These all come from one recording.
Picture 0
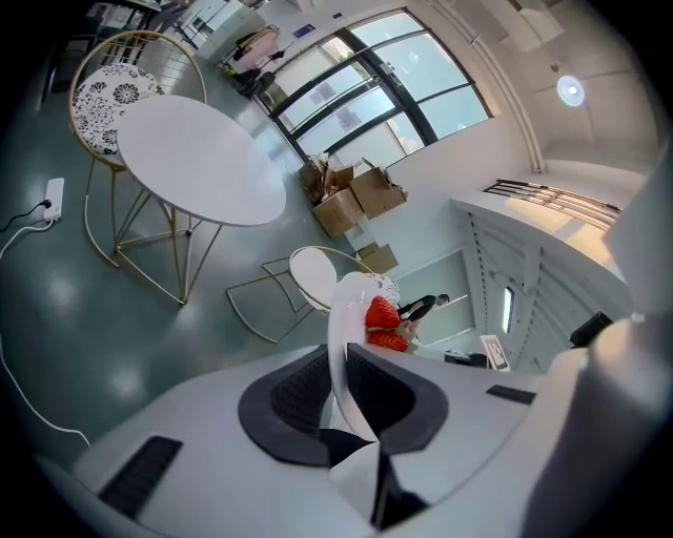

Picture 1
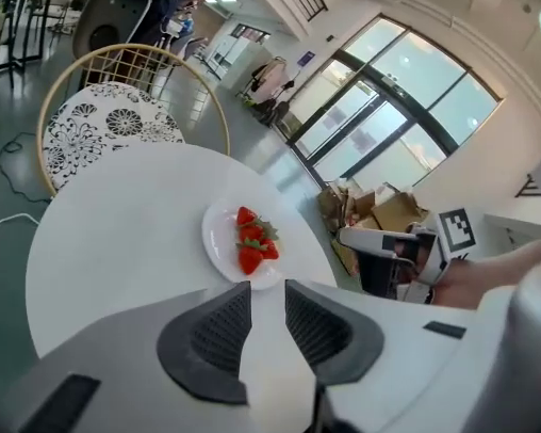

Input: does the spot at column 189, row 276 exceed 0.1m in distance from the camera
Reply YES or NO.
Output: YES.
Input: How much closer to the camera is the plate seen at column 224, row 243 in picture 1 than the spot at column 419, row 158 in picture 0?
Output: 2.40m.
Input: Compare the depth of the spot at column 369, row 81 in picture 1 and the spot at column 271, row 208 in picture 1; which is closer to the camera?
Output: The spot at column 271, row 208 in picture 1.
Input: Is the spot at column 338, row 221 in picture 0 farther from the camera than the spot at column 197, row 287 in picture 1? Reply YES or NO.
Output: YES.
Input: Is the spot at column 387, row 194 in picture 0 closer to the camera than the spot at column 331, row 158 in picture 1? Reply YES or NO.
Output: YES.
